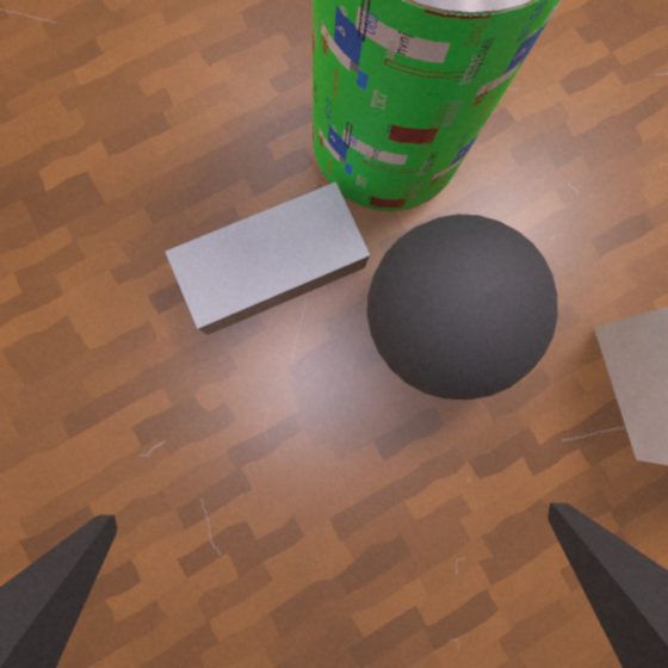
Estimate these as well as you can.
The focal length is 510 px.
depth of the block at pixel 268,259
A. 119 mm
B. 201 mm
B
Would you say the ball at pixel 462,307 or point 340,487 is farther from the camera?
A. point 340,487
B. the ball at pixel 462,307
A
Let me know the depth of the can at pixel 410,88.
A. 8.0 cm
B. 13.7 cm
B
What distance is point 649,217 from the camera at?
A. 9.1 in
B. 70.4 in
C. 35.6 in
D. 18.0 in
A
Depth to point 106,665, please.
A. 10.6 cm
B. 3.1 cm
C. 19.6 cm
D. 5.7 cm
C
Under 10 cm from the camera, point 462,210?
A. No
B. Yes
A
